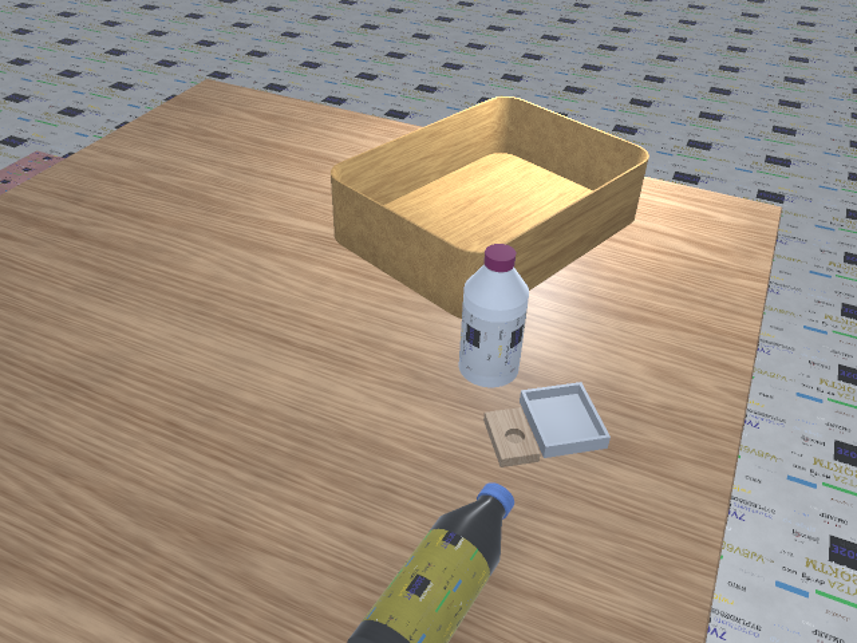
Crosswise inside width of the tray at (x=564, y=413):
6 centimetres
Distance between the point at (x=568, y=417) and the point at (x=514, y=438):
6 centimetres
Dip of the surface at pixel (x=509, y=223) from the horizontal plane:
0°
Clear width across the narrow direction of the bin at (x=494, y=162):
26 centimetres
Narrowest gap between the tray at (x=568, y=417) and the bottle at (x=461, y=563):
8 centimetres
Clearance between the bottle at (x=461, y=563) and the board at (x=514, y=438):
5 centimetres
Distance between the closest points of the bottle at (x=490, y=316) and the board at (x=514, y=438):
4 centimetres
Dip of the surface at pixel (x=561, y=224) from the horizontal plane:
90°
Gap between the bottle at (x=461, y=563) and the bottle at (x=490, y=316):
16 centimetres
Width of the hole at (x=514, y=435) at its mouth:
2 centimetres
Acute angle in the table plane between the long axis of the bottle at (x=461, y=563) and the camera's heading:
31°
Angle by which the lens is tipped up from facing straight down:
50°
